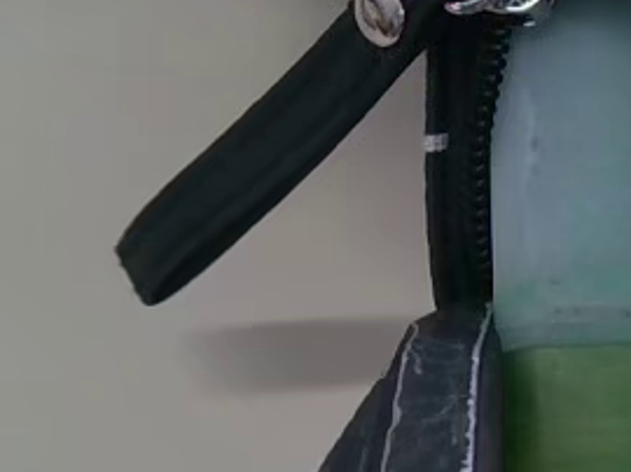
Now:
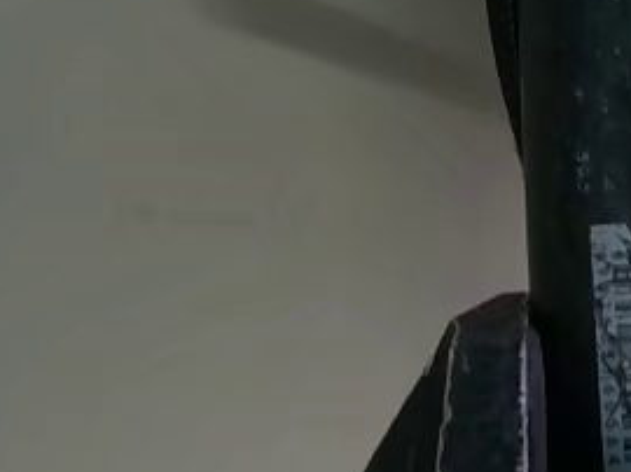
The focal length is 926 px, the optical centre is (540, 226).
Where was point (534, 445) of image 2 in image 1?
on the gripper
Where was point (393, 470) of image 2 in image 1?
on the gripper
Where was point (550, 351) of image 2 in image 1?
on the gripper
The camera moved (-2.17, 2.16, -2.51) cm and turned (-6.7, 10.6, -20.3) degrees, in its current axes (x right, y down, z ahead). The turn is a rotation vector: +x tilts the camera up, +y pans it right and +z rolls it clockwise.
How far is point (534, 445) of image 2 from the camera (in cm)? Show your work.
Same point in image 1: it moves with the camera, so can't triangulate
Estimated depth ≈ 7.0 cm
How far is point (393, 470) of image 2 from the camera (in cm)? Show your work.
Same point in image 1: it moves with the camera, so can't triangulate
Estimated depth ≈ 6.7 cm
